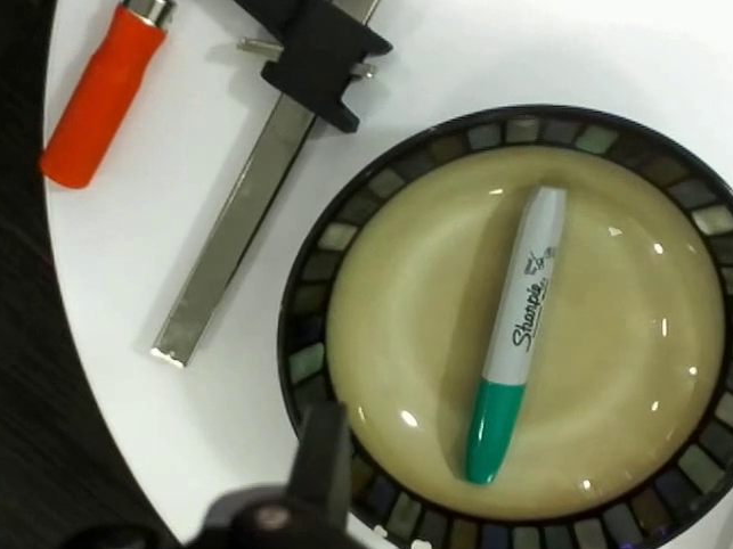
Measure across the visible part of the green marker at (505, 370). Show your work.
Real size ≈ 12.9 cm
Edge pixels: (479, 484), (549, 187)
Apparent size = √((549 - 479)² + (484 - 187)²) = 305 px
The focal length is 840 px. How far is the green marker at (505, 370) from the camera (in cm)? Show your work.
Distance from the camera = focal length · real size / apparent size = 840 · 12.9 / 305 = 35.5 cm
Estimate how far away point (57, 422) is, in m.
1.19
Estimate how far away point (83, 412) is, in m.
1.19
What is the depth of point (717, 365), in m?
0.36
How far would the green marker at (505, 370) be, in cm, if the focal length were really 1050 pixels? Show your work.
Distance from the camera = focal length · real size / apparent size = 1050 · 12.9 / 305 = 44.4 cm
